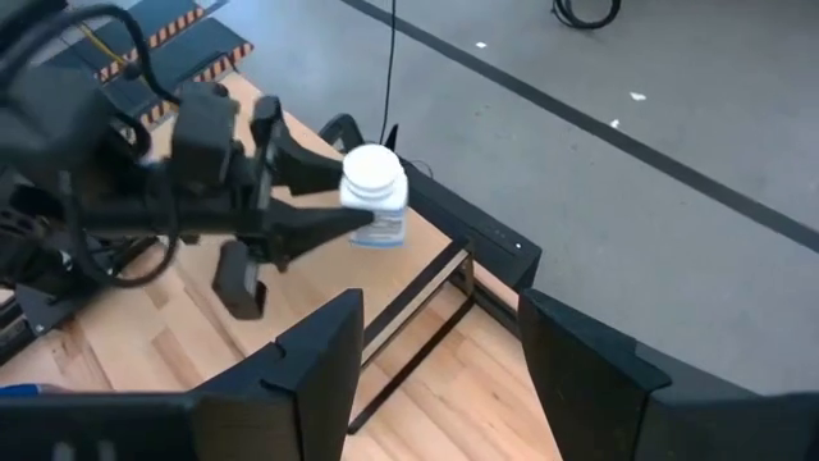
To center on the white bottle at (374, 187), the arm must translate left.
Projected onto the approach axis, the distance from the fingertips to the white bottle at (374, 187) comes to 7.4 in.
